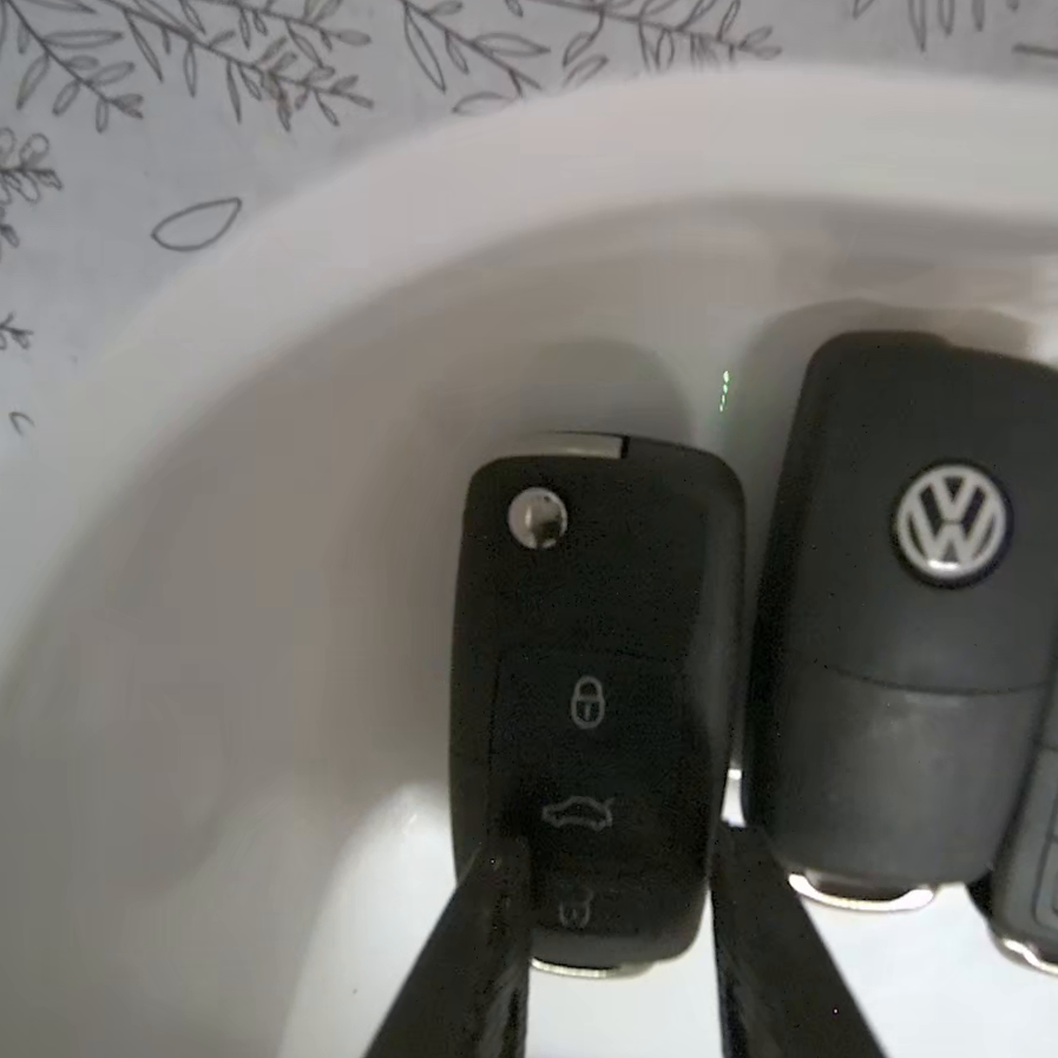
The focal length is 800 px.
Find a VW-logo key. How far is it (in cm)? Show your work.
Location: (921, 539)
Endpoints: (858, 904), (955, 347)
Apparent size = √((955 - 858)² + (904 - 347)²) = 565 px
Actual size ≈ 6.7 cm
Depth = focal length × actual size / apparent size = 800 × 6.7 / 565 = 9.5 cm
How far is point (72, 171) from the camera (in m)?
0.10
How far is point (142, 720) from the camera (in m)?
0.11
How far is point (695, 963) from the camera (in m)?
0.12
